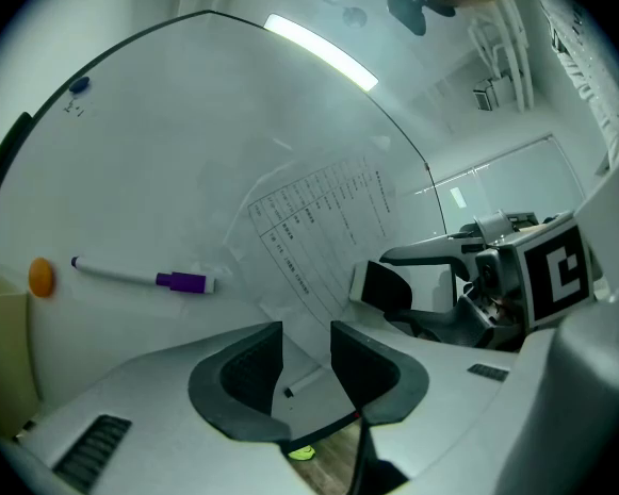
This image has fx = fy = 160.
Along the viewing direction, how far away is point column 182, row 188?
Estimated at 10.7 cm.
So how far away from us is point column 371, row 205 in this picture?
The camera is 24.7 cm from point column 371, row 205.
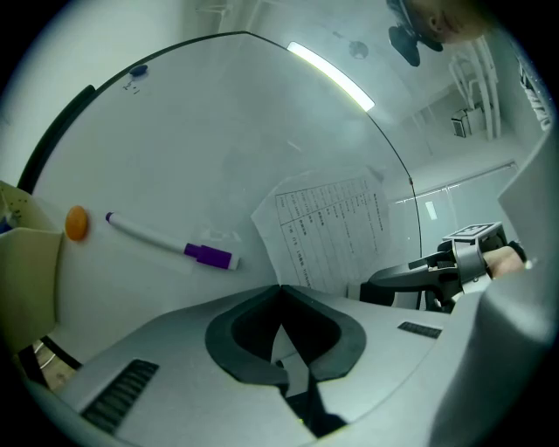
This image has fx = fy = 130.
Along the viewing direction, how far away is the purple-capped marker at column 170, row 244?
Estimated at 8.3 cm.
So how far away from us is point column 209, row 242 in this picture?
The camera is 9.8 cm from point column 209, row 242.
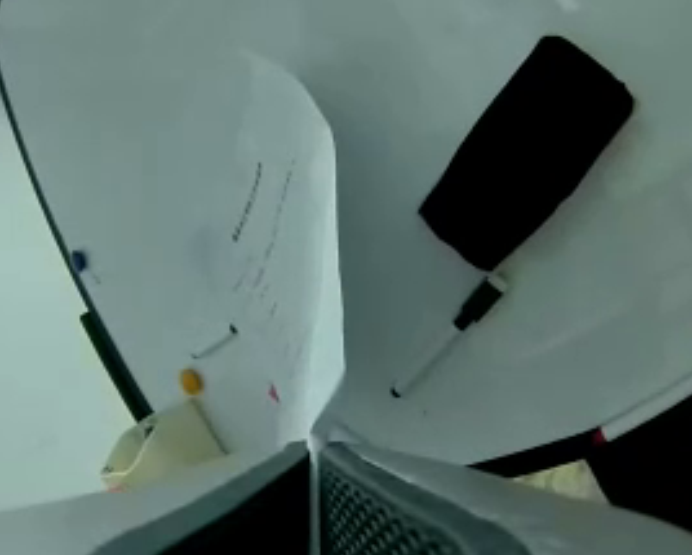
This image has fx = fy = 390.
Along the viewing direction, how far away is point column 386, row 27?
Estimated at 20.1 cm.
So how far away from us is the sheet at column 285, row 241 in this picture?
The camera is 27.0 cm from the sheet at column 285, row 241.
